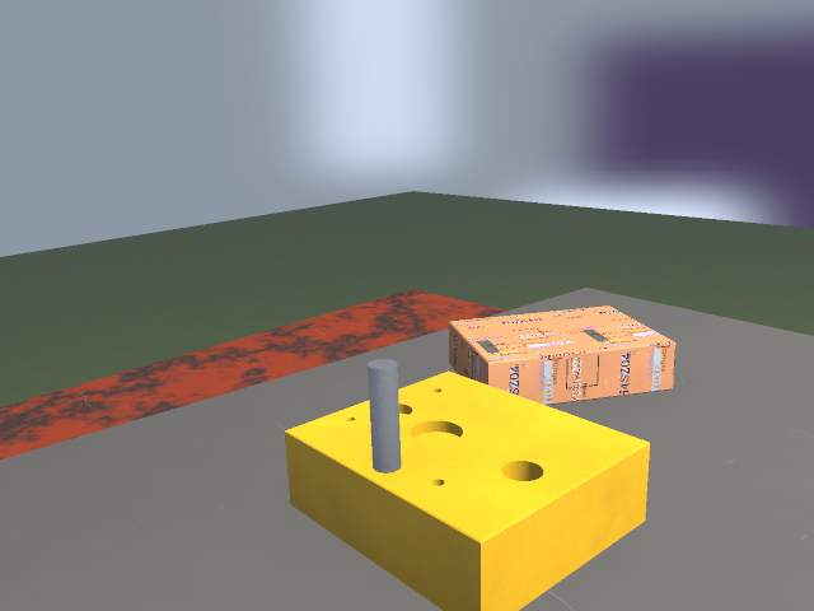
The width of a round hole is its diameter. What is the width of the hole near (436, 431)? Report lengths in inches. 0.9 in
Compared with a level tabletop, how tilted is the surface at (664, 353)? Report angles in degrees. 90 degrees
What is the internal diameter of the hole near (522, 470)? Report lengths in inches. 0.7 in
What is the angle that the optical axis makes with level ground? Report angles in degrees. 16 degrees
